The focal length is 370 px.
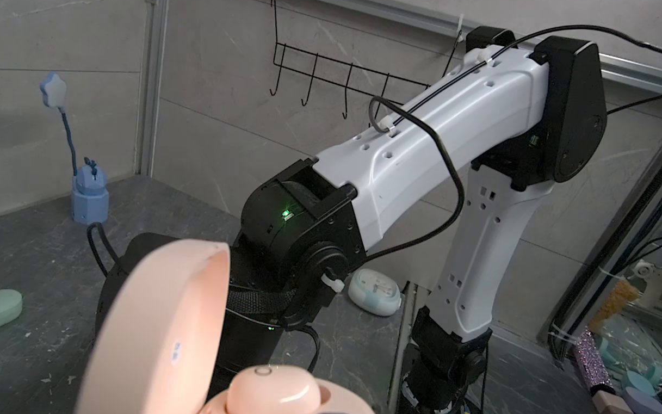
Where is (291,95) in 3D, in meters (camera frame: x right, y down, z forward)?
(-0.091, -0.226, 0.802)

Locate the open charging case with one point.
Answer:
(158, 400)

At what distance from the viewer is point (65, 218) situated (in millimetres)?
630

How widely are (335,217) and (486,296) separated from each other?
10.93 inches

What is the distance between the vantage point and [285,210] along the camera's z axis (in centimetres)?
24.5

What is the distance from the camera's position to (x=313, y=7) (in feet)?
2.436

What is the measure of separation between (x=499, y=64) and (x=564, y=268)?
1.906ft

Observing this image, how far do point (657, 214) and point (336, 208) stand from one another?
2.237 ft

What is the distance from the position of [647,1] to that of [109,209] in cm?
97.7

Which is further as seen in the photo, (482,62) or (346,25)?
(346,25)

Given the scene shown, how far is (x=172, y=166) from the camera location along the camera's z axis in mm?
933

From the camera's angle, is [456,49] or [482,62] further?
[456,49]

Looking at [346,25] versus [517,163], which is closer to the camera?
[517,163]

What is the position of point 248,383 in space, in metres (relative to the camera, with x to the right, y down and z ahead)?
(-0.019, 0.038, 0.081)

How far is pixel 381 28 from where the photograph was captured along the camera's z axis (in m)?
0.720

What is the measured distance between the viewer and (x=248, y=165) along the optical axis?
87.6 cm

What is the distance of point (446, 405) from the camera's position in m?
0.510

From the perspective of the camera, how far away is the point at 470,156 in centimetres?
29.8
